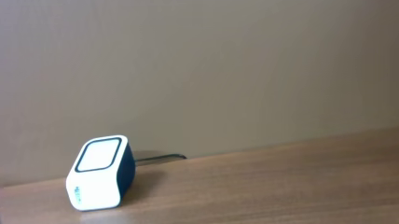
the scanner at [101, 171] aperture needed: 100 millimetres
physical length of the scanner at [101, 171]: 145 millimetres
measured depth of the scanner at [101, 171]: 496 millimetres
